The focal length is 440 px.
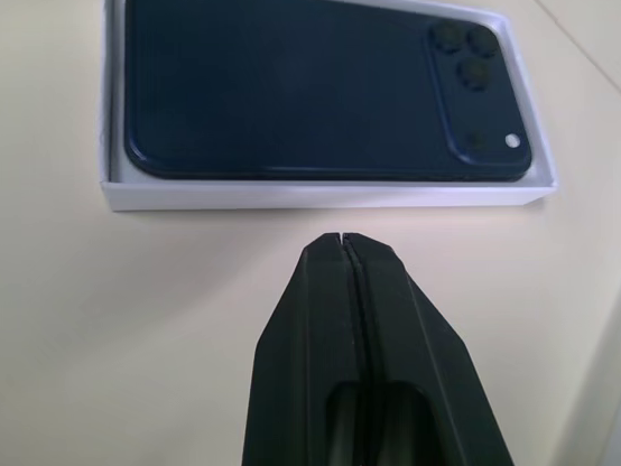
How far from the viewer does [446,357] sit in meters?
0.063

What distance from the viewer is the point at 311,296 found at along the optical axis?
0.229 feet

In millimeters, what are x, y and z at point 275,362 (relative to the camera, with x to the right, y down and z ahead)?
(-5, 18, 63)

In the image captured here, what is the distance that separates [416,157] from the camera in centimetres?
17.5

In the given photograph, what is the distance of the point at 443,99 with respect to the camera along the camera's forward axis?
190mm

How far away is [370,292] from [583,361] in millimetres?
169

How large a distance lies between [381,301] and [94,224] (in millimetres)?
106

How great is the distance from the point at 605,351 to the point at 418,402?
0.607ft

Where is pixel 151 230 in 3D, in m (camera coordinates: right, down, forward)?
(-0.051, -0.001, 0.143)

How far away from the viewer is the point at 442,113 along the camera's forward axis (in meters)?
0.187

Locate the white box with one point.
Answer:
[119, 189]

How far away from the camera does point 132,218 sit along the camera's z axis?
5.60 inches

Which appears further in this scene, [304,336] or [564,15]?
[564,15]

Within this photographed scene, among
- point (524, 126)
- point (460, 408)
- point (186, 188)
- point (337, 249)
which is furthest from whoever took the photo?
point (524, 126)

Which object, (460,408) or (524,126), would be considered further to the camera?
(524,126)

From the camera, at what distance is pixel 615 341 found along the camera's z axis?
20.2cm

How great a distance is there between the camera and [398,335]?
0.210 ft
